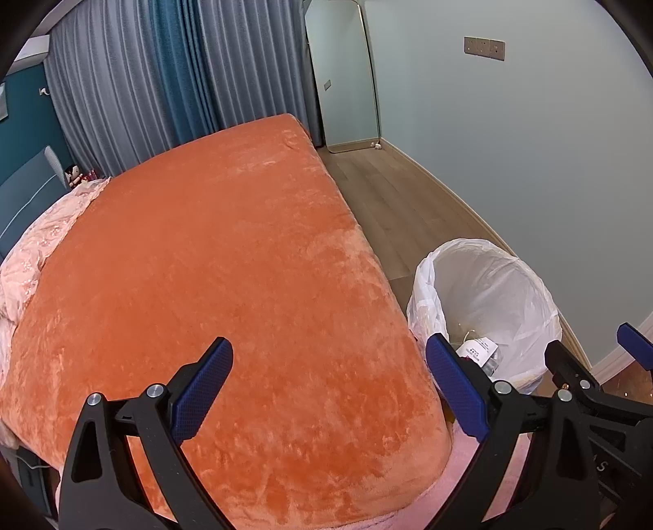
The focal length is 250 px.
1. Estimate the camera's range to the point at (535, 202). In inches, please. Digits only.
28
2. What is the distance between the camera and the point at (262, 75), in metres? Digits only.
1.47
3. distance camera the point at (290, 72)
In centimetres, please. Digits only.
150
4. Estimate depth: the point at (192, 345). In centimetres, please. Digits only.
34
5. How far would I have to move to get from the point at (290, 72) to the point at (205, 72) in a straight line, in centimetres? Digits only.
67
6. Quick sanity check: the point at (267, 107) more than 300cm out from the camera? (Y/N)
N
